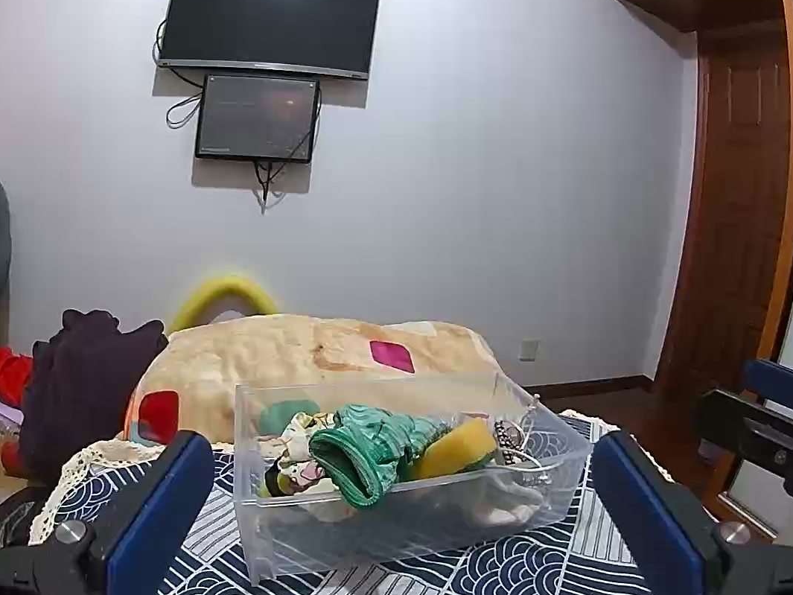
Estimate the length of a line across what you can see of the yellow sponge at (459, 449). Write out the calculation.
True span ≈ 6.1 cm
Edge pixels: (411, 472), (492, 434)
Span in the image = √((492 - 411)² + (472 - 434)²) = 89 px
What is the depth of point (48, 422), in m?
0.556
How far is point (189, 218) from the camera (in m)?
1.429
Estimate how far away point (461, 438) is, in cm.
28.8
